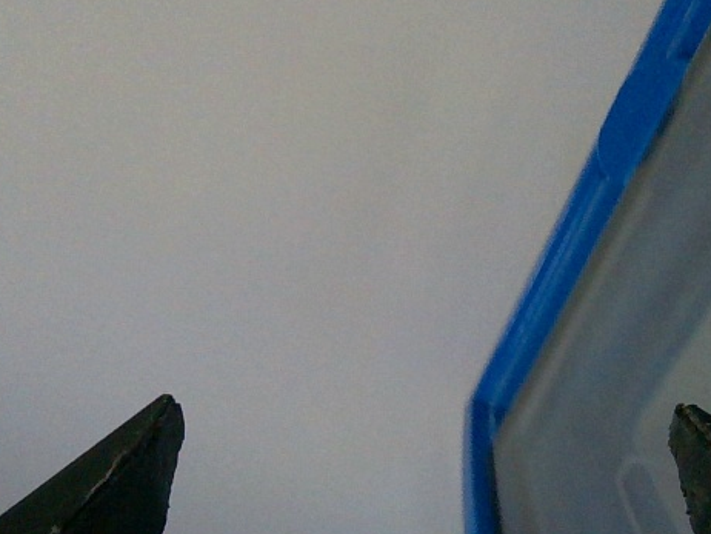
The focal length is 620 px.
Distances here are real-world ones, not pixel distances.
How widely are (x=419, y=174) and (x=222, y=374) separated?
9.70 inches

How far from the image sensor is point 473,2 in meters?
0.419

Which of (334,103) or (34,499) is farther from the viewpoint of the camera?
(334,103)

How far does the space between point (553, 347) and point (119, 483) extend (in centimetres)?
35.7

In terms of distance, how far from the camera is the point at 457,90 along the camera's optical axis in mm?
440

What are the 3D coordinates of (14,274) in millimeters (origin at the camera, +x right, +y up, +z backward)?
(-290, -7, -527)

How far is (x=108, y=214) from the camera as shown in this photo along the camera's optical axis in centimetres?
49.7

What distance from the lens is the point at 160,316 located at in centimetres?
52.6

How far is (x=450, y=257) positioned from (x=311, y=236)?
0.362 ft

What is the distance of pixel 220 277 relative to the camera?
509 millimetres

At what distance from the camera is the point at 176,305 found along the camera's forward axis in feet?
1.710

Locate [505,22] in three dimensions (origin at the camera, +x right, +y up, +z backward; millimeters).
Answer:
(103, 167, -422)

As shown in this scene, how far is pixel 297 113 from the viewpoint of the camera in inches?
17.93

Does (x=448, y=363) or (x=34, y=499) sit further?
(x=448, y=363)

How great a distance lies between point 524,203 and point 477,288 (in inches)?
3.01

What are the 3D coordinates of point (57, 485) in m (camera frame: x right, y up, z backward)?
(-0.036, -0.027, -0.074)

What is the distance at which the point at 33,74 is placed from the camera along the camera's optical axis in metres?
0.463

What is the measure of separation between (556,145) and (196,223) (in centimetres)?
28.2

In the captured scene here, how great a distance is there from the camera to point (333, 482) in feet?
1.892

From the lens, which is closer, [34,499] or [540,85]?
[34,499]

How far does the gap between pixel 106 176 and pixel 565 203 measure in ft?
1.132
